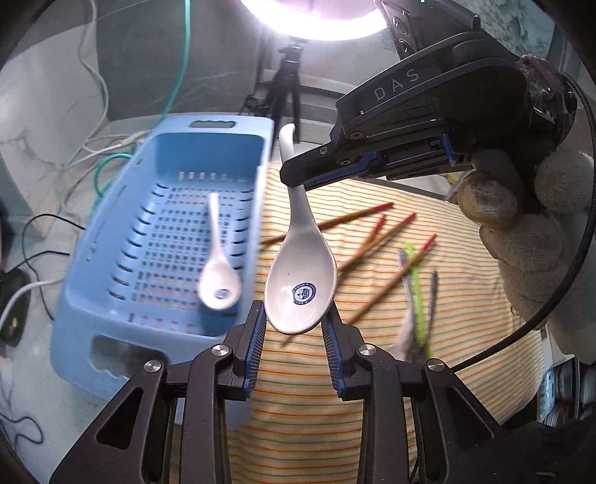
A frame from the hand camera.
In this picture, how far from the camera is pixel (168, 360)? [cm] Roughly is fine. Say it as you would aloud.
twelve centimetres

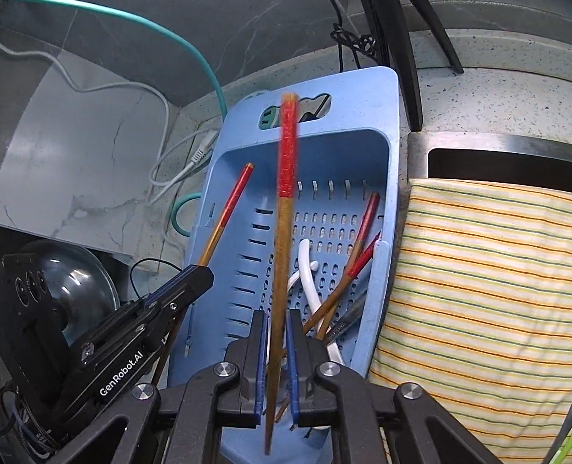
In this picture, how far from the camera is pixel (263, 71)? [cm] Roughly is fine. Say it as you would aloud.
thirty-two centimetres

